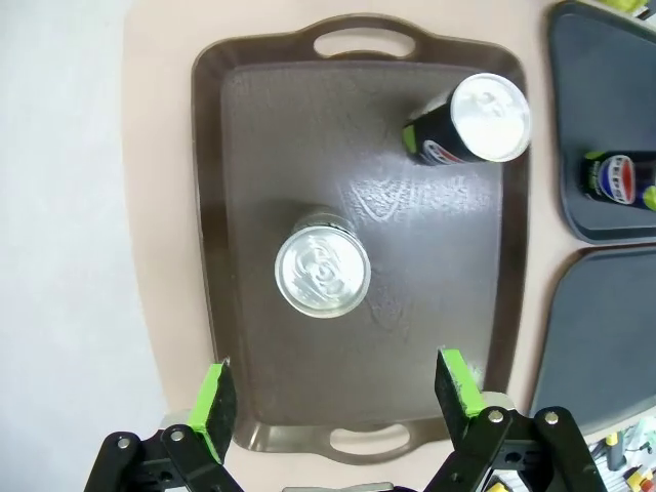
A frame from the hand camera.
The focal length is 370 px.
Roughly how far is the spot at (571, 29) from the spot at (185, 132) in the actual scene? roughly 0.399 m
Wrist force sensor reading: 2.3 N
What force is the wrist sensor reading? The wrist force sensor reads 2.3 N.
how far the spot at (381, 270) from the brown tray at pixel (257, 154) Looks like 0.146 m.
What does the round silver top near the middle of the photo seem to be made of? Metal
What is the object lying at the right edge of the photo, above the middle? A soda can
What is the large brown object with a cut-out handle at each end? A serving tray
